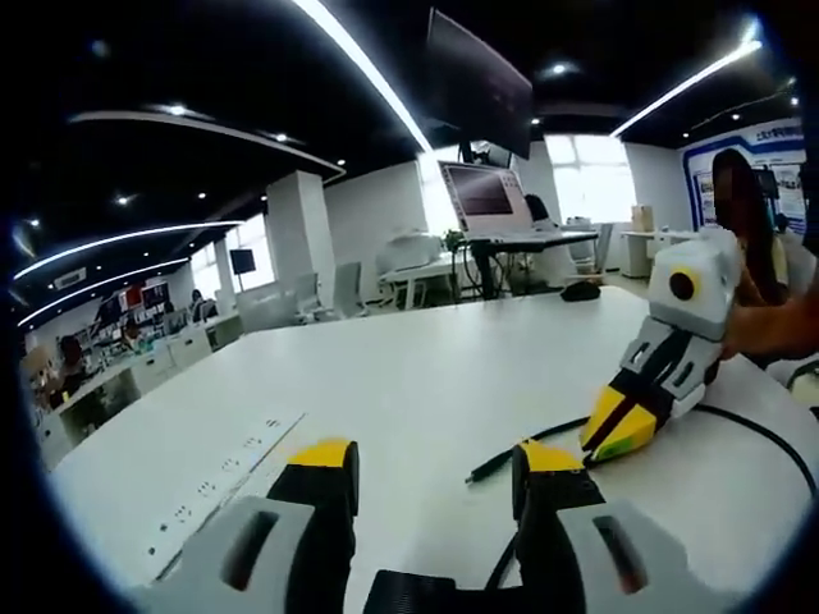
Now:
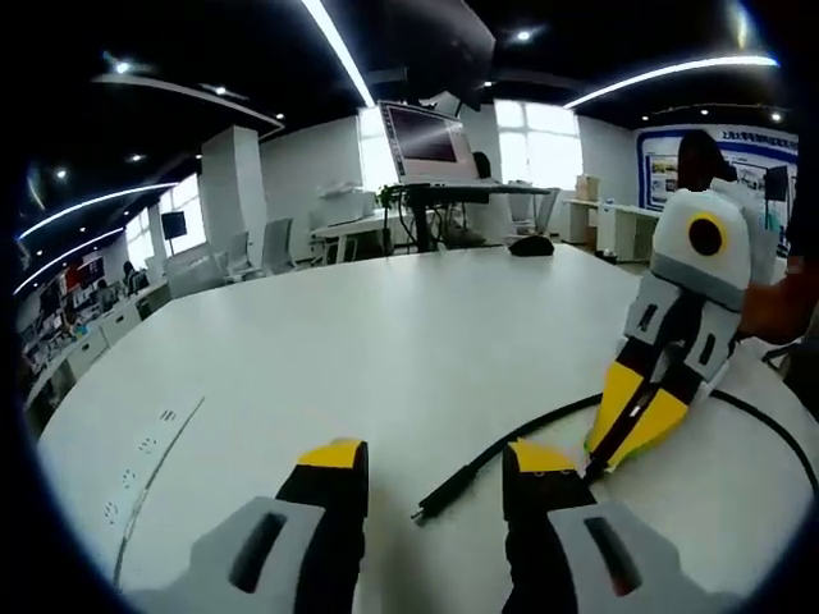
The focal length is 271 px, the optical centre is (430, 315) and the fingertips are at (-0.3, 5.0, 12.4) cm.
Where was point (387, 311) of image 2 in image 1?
[450, 351]
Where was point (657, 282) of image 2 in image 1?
[653, 323]
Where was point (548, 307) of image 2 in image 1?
[592, 343]
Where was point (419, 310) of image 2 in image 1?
[481, 351]
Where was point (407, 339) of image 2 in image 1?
[470, 374]
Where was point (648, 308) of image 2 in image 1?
[642, 345]
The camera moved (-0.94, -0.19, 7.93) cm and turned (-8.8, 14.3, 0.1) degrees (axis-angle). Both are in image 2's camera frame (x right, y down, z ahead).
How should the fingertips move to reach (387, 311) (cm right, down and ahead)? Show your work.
Same point in image 1: (450, 351)
Lens distortion: small
Without the rotation = (450, 351) rotated by (8.8, -14.3, -0.1) degrees = (382, 309)
Parallax in x = 382 - 387 = -5 px, too small to triangulate
Estimated depth ≈ 32.2 cm
Right of the camera = (x - centre x) · depth / focal length = (387 - 430) · 32.2 / 271 = -5.1 cm
Down from the camera = (y - centre y) · depth / focal length = (311 - 315) · 32.2 / 271 = -0.5 cm
Offset = (right, down, depth) - fingertips = (-5.1, -0.5, 32.2) - (-0.3, 5.0, 12.4) = (-4.8, -5.5, 19.8) cm
Between the fingers? no
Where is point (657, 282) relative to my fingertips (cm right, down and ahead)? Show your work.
Same point in image 1: (653, 323)
Lens distortion: significant, but it mostly cancels in the depth
Without the rotation = (653, 323) rotated by (8.8, -14.3, -0.1) degrees = (558, 283)
Parallax in x = 558 - 657 = -99 px
Pixels from centre = 558 - 430 = 128 px
Depth = (focal length · move right - pixels from centre · move ahead) / parallax = (271 · (-0.94) - 128 · 7.93) / (-99) = (-254.74 - 1015.04) / (-99) = -1269.78 / (-99) = 12.8 cm
Right of the camera ≈ 14.7 cm
Down from the camera ≈ -2.2 cm
Offset = (right, down, depth) - fingertips = (14.7, -2.2, 12.8) - (-0.3, 5.0, 12.4) = (15.0, -7.2, 0.4) cm
Between the fingers? no
